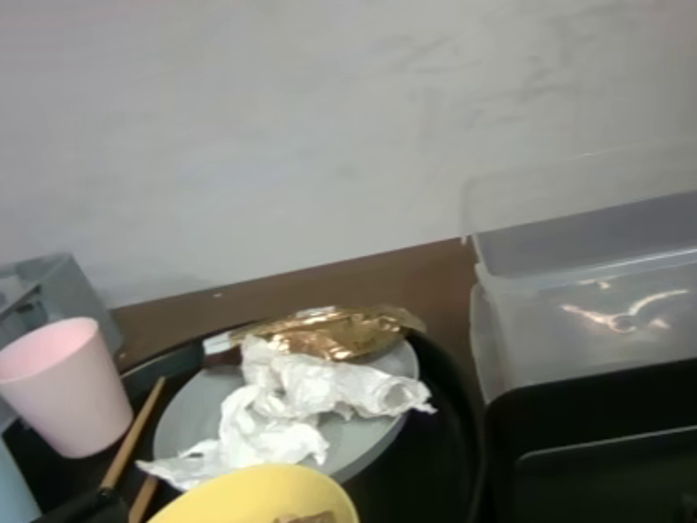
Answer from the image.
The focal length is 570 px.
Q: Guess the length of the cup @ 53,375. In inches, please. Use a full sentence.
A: The longest visible dimension of the cup @ 53,375 is 4.0 inches.
